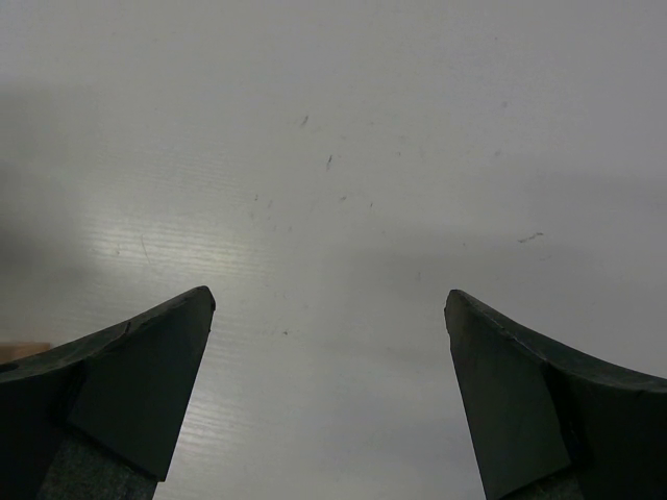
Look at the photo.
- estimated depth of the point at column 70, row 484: 7.7 cm.
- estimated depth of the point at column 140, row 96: 30.1 cm.
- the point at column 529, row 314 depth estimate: 27.4 cm.
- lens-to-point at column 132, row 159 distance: 29.2 cm.
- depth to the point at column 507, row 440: 9.4 cm.
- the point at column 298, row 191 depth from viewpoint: 28.8 cm.
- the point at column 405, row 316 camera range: 27.3 cm.
